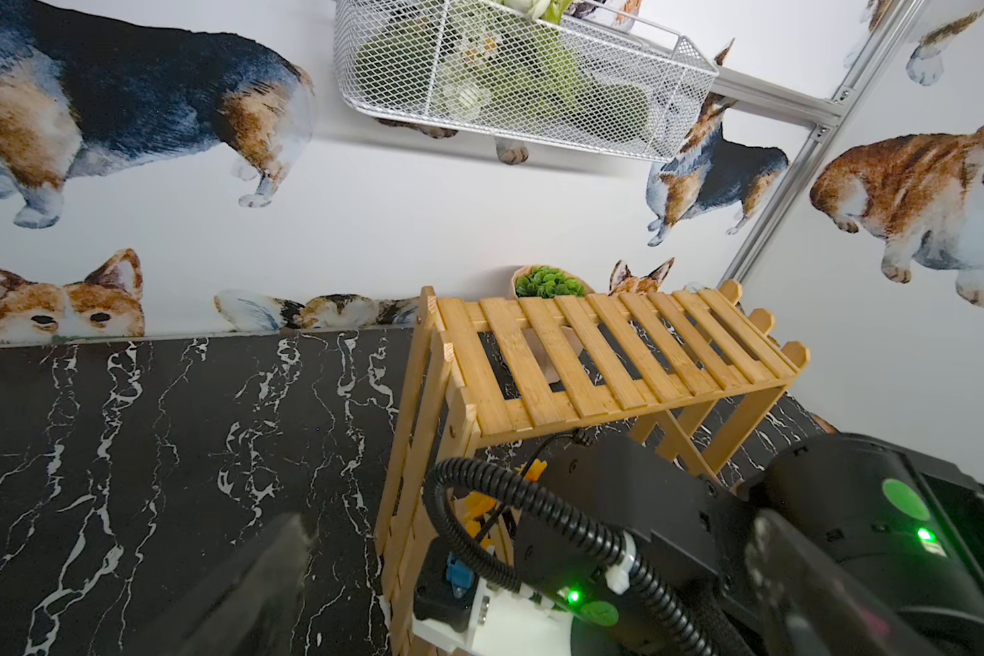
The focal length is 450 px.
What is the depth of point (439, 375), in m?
0.250
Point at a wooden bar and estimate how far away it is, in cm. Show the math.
Pixel: (576, 310)
Endpoints: (567, 295), (636, 406)
Apparent span = √((636 - 567)² + (406 - 295)²) = 131 px
Real span ≈ 9.2 cm
Depth = focal length × real span / apparent span = 450 × 9.2 / 131 = 31.6 cm
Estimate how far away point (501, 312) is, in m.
0.300
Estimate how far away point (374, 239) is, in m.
0.593
